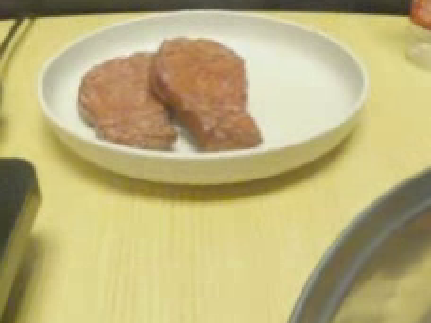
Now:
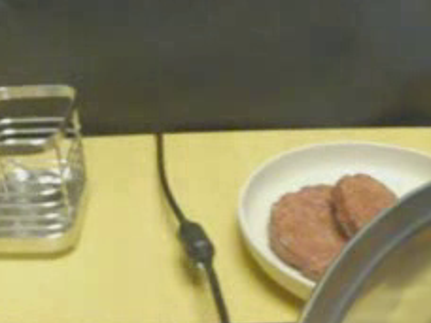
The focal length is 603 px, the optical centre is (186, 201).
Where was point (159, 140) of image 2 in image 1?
[29, 22]
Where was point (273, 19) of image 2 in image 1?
out of view
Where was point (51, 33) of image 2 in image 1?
out of view
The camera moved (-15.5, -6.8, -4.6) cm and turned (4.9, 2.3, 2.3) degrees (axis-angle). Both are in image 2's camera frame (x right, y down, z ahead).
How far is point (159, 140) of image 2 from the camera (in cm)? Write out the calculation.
Match in image 1: (29, 22)
Lens distortion: too large to triangulate
Estimated depth: about 59.1 cm
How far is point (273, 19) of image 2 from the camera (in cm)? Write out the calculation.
Match in image 1: out of view, so can't triangulate
Estimated depth: about 55.4 cm
